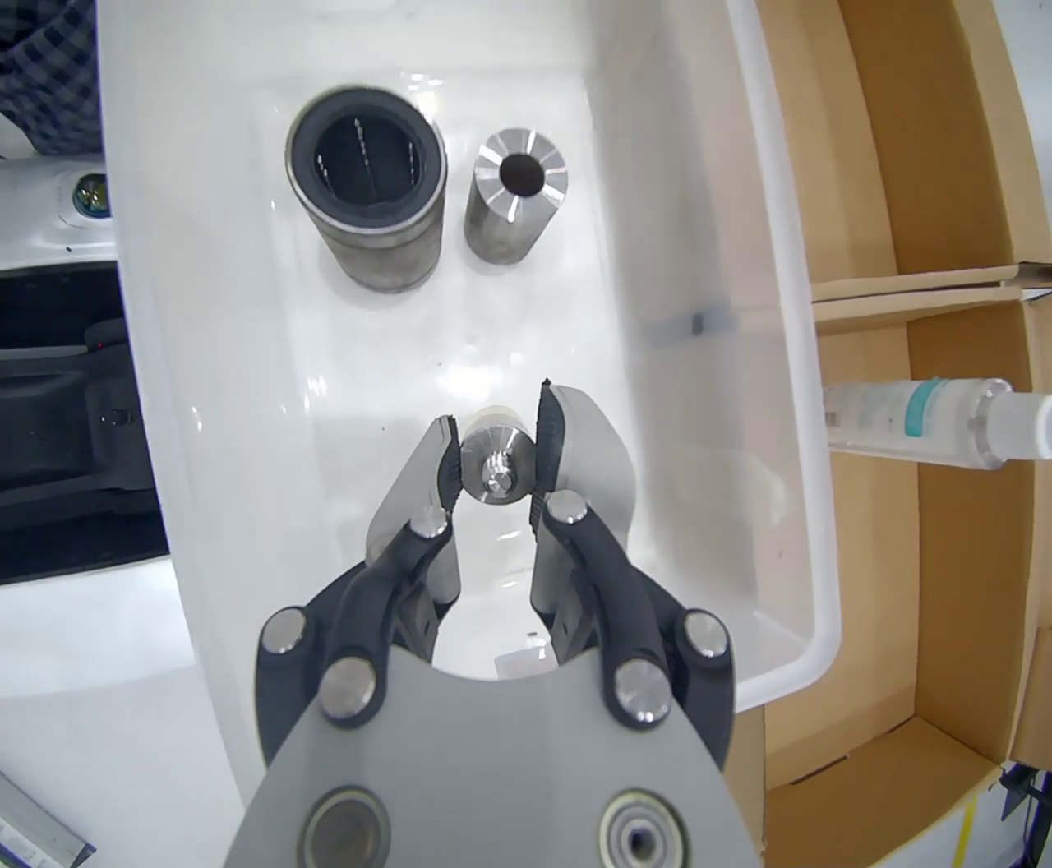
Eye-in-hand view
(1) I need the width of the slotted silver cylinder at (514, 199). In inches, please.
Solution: 1.4 inches.
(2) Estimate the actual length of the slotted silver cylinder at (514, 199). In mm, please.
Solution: 59 millimetres.
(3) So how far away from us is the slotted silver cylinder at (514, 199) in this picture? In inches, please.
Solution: 6.0 inches.
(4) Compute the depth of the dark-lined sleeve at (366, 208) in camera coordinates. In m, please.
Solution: 0.126 metres.
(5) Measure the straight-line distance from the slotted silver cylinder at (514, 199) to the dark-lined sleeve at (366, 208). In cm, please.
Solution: 5.8 centimetres.
